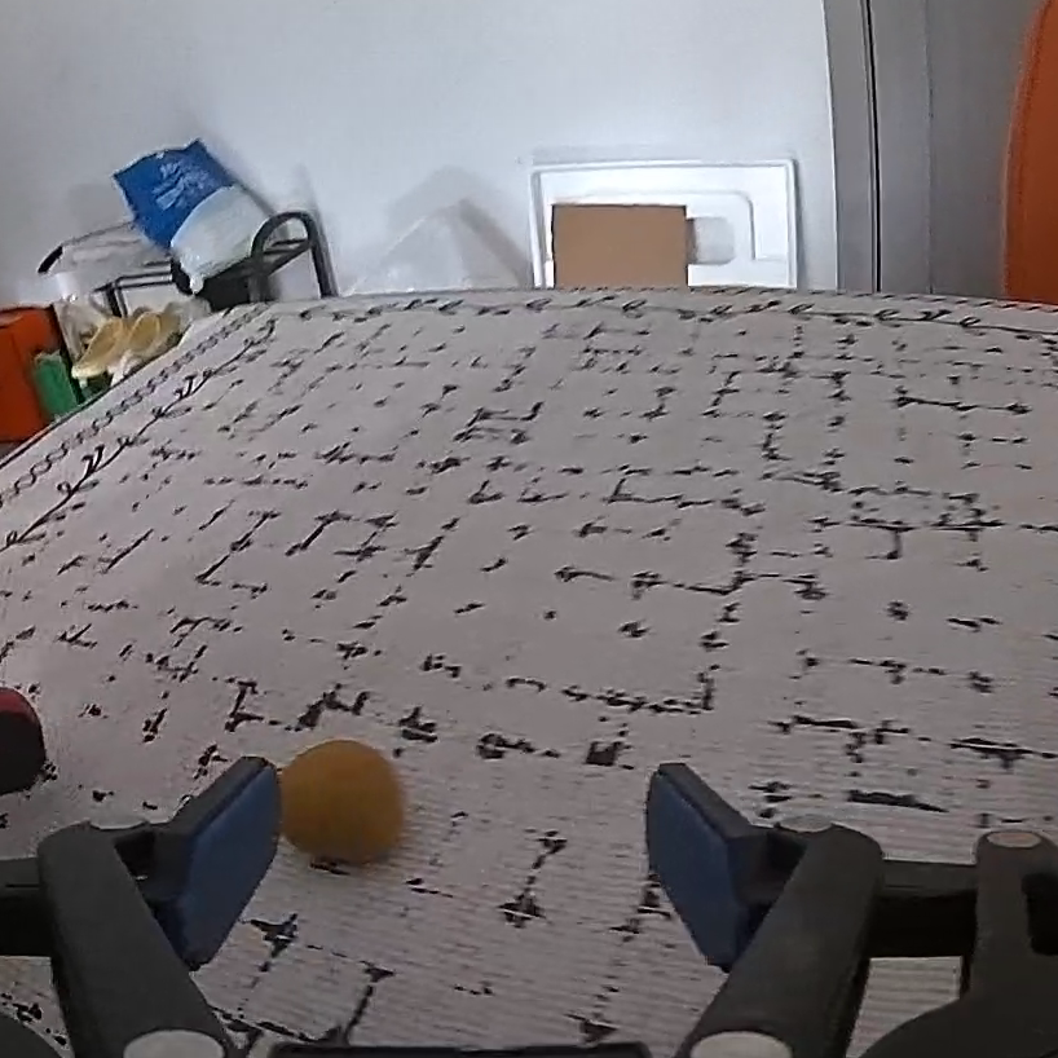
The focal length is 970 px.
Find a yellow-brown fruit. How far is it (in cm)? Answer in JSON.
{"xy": [342, 793], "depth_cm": 19.2}
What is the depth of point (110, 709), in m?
0.25
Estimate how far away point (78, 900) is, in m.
0.08
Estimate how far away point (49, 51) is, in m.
1.83
